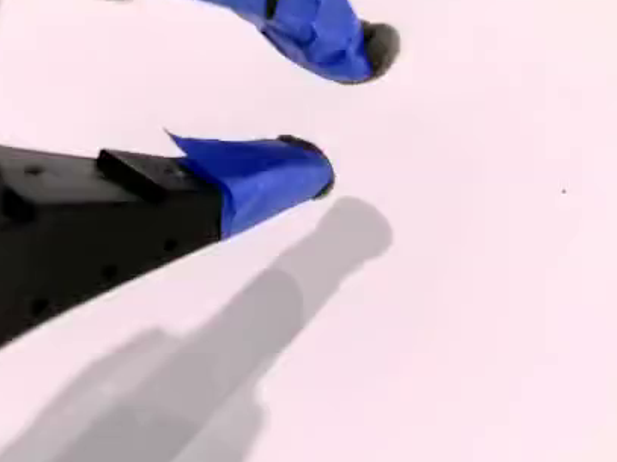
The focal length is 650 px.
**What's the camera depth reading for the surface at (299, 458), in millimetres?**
131

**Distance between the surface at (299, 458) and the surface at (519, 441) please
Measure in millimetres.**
42

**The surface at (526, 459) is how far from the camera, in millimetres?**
113

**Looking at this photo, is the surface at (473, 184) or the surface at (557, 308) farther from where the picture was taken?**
surface at (473, 184)

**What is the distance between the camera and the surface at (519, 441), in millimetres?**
115

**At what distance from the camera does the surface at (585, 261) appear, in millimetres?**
131

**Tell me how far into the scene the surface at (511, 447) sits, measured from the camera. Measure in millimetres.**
115

